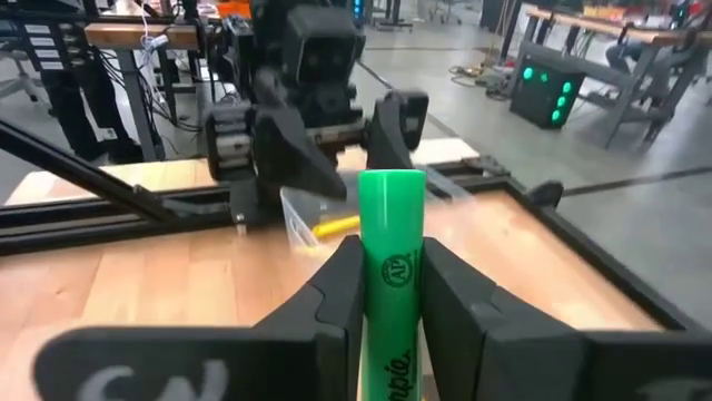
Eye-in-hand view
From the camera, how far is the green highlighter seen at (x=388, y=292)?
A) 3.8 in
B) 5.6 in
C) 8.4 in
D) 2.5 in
A
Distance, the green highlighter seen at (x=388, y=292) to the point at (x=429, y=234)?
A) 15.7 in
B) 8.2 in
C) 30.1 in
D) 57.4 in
A
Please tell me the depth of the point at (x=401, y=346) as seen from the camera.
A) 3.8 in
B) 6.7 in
A
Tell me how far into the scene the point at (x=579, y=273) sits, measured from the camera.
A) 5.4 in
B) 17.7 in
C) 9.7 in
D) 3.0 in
B
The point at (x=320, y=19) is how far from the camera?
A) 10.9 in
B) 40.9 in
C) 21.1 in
A
